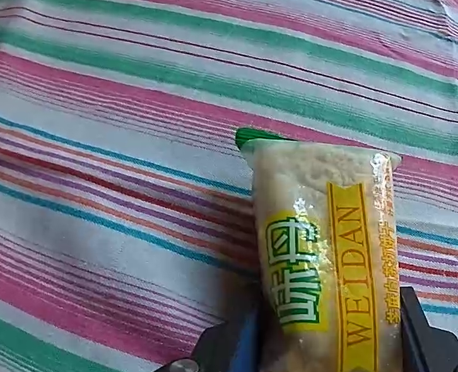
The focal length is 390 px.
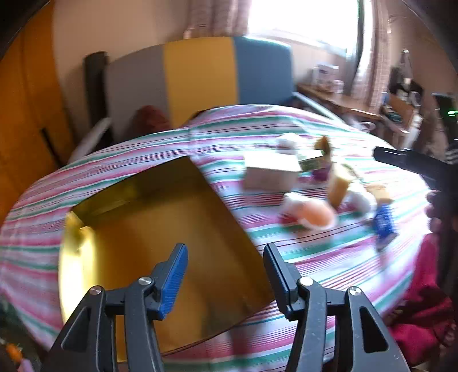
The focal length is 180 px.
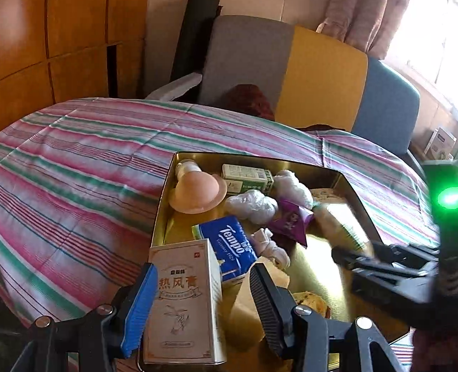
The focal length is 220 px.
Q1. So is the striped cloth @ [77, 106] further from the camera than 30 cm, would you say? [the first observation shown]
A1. no

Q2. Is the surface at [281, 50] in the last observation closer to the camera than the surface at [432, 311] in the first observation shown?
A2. no

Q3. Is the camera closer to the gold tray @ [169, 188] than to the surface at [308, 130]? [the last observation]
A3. yes

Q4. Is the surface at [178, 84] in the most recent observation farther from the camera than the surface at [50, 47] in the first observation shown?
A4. yes

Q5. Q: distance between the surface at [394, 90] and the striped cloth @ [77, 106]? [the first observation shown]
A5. 15.5 cm

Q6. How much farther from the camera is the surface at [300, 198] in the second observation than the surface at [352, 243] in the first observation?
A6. 16.2 cm

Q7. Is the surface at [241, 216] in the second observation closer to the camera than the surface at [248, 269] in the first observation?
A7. no

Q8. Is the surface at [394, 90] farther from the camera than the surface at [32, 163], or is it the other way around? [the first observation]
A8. the surface at [394, 90]

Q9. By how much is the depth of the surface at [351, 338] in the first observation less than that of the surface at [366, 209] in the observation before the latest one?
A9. 17.5 cm

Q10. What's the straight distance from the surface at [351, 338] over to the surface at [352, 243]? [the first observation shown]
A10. 2.7 cm

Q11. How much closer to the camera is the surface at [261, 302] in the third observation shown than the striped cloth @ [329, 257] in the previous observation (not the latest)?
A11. 13.3 cm

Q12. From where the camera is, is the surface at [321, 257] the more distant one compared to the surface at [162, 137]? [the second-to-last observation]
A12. no

